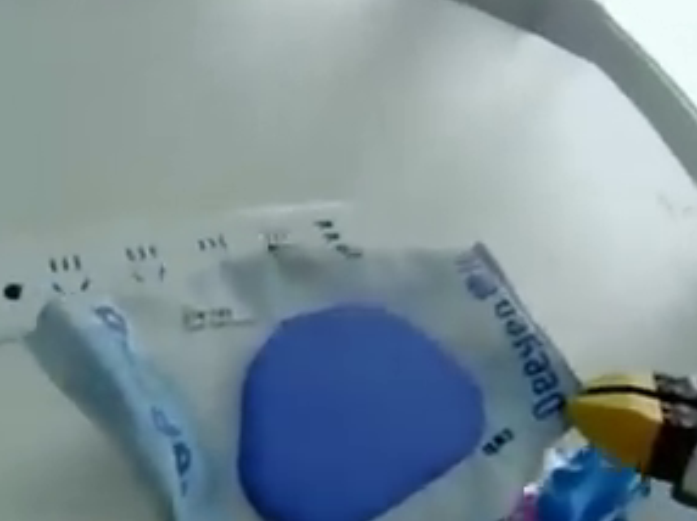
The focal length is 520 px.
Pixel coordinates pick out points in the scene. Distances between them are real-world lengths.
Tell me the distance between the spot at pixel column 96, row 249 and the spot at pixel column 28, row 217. 4.5cm
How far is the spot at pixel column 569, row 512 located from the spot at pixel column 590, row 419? 10.3cm
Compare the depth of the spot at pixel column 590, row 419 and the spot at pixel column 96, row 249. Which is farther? the spot at pixel column 96, row 249
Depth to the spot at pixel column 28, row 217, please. 24.3cm
